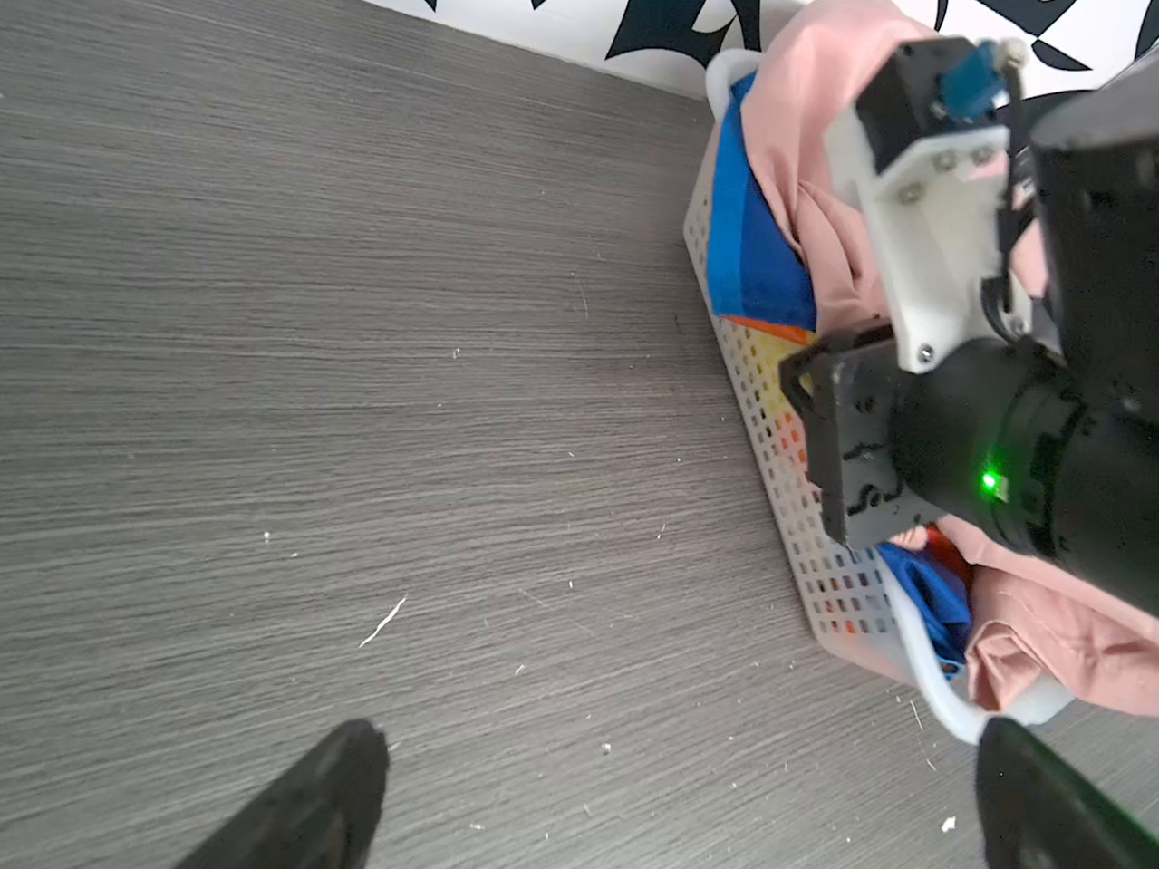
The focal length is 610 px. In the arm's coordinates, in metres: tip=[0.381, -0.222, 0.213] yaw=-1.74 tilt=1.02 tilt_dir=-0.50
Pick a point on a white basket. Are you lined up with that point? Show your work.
White basket: pixel (863, 613)
Going straight down, the gripper lands at: (429, 757)
Offset right in the image ≈ 0.191 m
Offset up in the image ≈ 0.059 m
Image right, in the arm's axes = (cos(yaw), sin(yaw)) = (cos(-1.74), sin(-1.74)) = (-0.168, -0.986)
Image up, in the arm's axes = (-sin(yaw), cos(yaw)) = (0.986, -0.168)
Move = offset right × image right + offset up × image up = 0.191 × (-0.168, -0.986) + 0.059 × (0.986, -0.168) = (0.026, -0.198) m
Goal = tip + move = (0.381, -0.222) + (0.026, -0.198) = (0.407, -0.420) m
Length of the move = √(0.026² + (-0.198)²) = 0.200 m
Lined up (within 0.02 m)? 0.200 ≥ 0.02, so no
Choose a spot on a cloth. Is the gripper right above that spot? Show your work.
Cloth: pixel (935, 587)
Going straight down, the gripper lands at: (429, 757)
Offset right in the image ≈ 0.198 m
Offset up in the image ≈ 0.064 m
Image right, in the arm's axes = (cos(yaw), sin(yaw)) = (cos(-1.74), sin(-1.74)) = (-0.168, -0.986)
Image up, in the arm's axes = (-sin(yaw), cos(yaw)) = (0.986, -0.168)
Move = offset right × image right + offset up × image up = 0.198 × (-0.168, -0.986) + 0.064 × (0.986, -0.168) = (0.030, -0.206) m
Goal = tip + move = (0.381, -0.222) + (0.030, -0.206) = (0.411, -0.428) m
Length of the move = √(0.030² + (-0.206)²) = 0.208 m
Lined up (within 0.02 m)? 0.208 ≥ 0.02, so no
